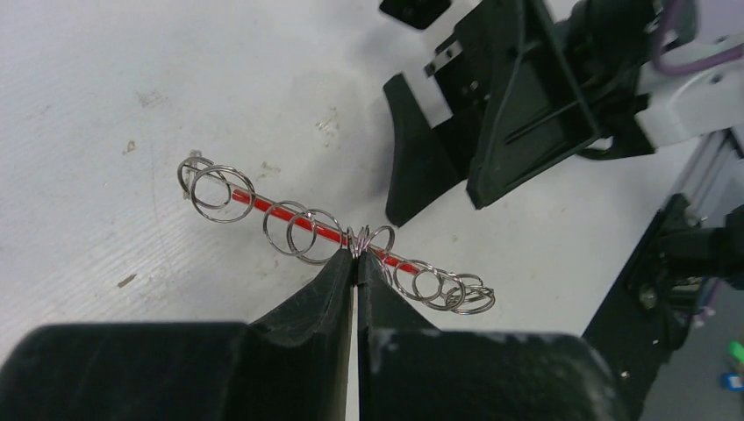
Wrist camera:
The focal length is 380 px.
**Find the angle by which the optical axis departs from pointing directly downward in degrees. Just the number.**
27

